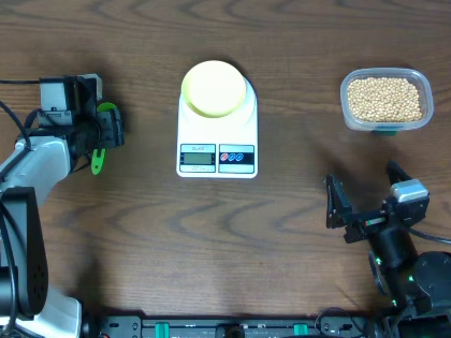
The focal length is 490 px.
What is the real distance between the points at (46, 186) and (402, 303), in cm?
48.9
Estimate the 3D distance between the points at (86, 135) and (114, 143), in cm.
6.9
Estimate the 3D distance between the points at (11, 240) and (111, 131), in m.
0.398
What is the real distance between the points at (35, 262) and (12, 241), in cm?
3.6
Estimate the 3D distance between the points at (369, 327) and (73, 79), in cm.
57.7
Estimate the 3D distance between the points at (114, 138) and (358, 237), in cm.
42.4
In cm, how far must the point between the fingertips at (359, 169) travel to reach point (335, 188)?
6.3
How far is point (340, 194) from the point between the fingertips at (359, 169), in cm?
7.0
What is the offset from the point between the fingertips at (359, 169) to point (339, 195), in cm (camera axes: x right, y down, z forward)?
-4.4, 3.6, -4.6
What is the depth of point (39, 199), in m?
0.565
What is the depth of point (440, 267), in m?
0.589
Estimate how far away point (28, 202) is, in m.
0.472
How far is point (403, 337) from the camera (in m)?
0.633
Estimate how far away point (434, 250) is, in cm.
59.8
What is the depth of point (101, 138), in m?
0.851
